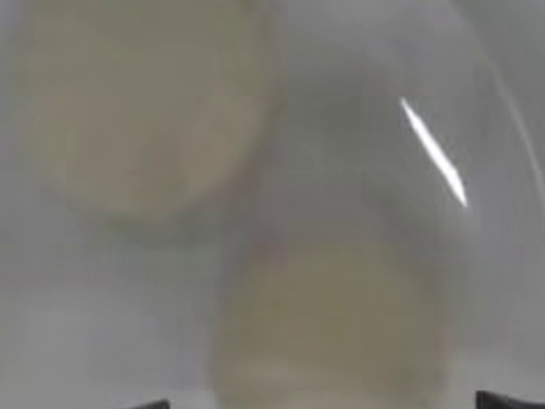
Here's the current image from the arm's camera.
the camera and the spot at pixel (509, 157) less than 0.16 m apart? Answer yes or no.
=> No.
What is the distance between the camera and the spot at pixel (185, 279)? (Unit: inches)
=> 9.6 in from the camera.
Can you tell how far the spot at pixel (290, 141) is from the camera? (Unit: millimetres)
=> Somewhere near 247 mm.
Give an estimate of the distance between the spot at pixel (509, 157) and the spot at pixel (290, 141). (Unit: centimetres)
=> Close to 7.9 cm.
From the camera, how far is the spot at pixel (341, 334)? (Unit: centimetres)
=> The depth is 25.3 cm.
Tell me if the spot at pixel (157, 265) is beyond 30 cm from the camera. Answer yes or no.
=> No.
